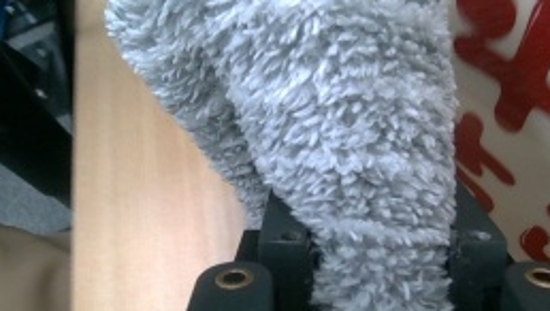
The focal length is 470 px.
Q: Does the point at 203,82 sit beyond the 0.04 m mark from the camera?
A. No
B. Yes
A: B. Yes
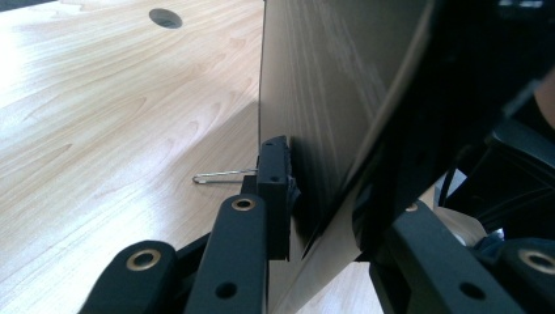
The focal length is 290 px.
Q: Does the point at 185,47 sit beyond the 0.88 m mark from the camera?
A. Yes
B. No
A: B. No
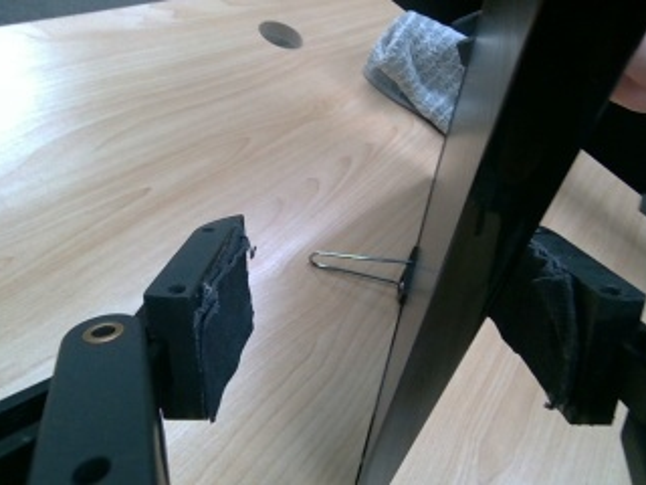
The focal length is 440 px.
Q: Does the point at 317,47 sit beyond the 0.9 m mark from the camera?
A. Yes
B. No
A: B. No
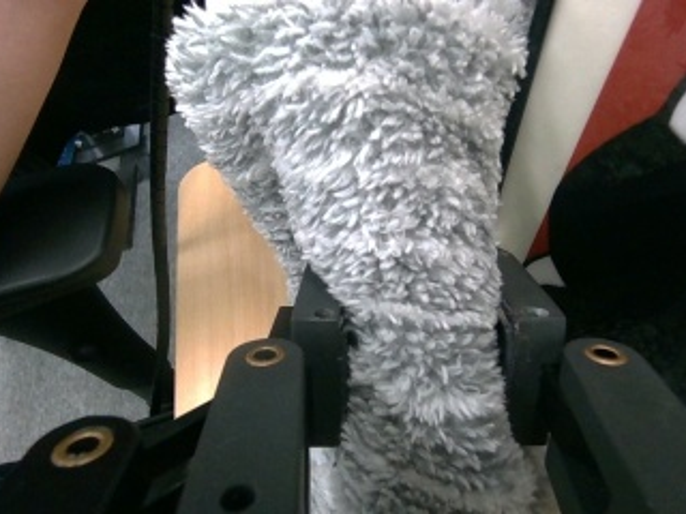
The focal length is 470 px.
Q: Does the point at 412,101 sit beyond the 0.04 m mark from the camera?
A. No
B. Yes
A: B. Yes
